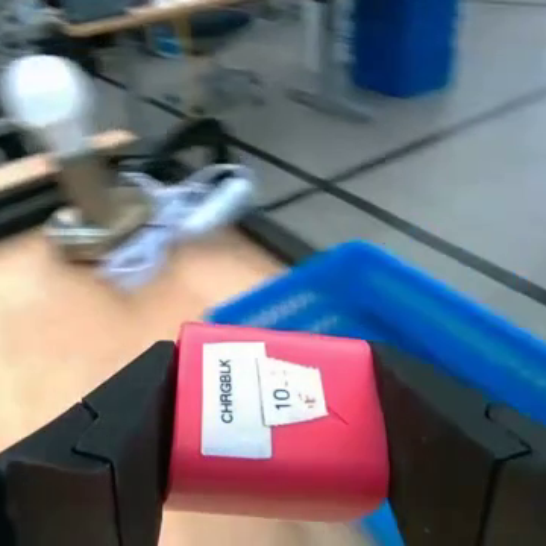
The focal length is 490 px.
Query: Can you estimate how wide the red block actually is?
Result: about 1.5 inches
